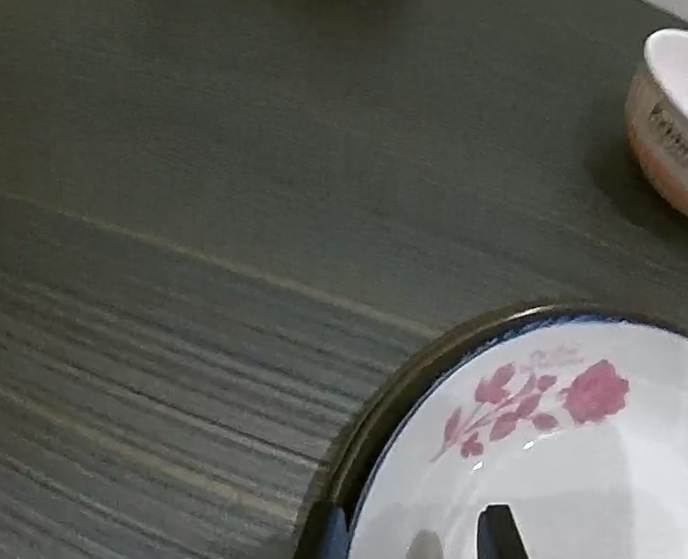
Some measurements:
[request] Say how far the surface at column 121, row 247 is from the surface at column 193, row 554. [centimetres] Answer in JSON.
[reply] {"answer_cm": 10.5}
[request] How far is the surface at column 121, row 247 from me, looking through this camera? [centimetres] Answer in JSON.
[reply] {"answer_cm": 18.9}
[request] I'd like the distance from the camera to the surface at column 163, row 154. [centimetres] Answer in JSON.
[reply] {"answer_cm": 21.3}
[request] Quick one: depth of the surface at column 154, row 263? [centimetres] Answer in JSON.
[reply] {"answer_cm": 18.7}
[request] What's the as-the-crow-flies distance from the surface at column 400, row 2 to the surface at column 569, row 95? [centimetres] Answer in JSON.
[reply] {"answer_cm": 10.3}
